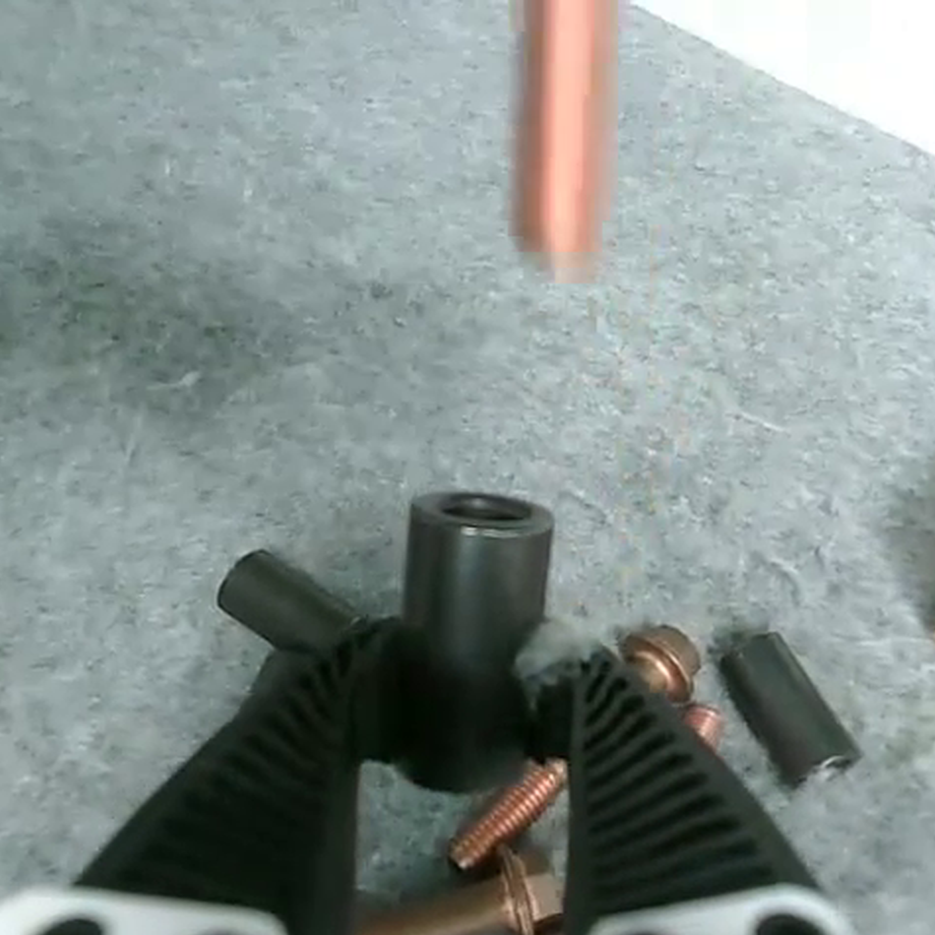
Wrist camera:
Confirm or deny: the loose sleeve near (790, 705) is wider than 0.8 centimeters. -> Yes.
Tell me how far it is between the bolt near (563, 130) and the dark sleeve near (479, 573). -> Approximately 5.1 centimeters.
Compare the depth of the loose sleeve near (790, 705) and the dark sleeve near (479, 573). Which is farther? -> The loose sleeve.
